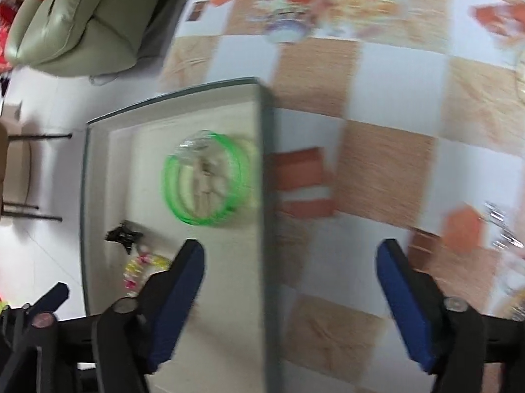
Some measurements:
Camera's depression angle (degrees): 64°
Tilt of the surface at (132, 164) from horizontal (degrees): 1°
